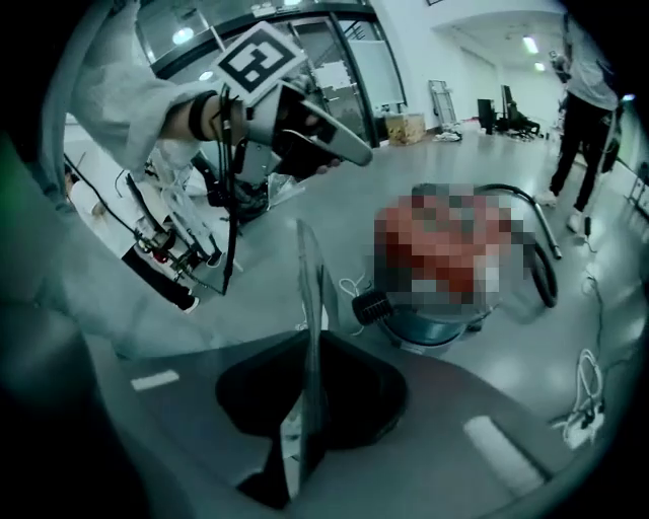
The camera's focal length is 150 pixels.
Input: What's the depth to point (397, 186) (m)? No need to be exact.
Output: 1.22 m.
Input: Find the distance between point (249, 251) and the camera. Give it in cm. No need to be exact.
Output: 133 cm.
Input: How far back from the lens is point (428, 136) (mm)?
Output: 2052 mm.
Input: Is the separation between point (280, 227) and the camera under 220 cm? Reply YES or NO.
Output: YES.
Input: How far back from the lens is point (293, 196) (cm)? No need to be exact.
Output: 195 cm.
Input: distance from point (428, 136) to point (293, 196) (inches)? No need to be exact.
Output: 108 in.
